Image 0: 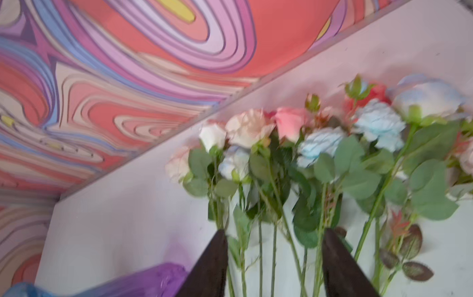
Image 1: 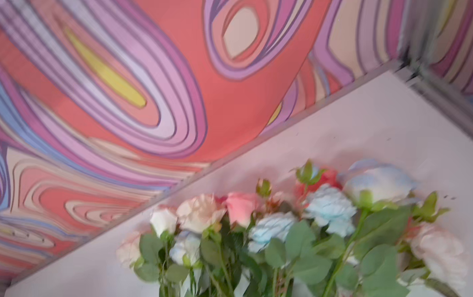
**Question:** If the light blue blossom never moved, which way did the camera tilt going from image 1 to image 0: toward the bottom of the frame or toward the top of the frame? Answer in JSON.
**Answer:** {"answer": "toward the bottom of the frame"}

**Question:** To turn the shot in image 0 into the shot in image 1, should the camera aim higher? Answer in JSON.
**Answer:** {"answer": "yes"}

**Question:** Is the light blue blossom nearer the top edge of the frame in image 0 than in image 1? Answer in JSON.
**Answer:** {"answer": "yes"}

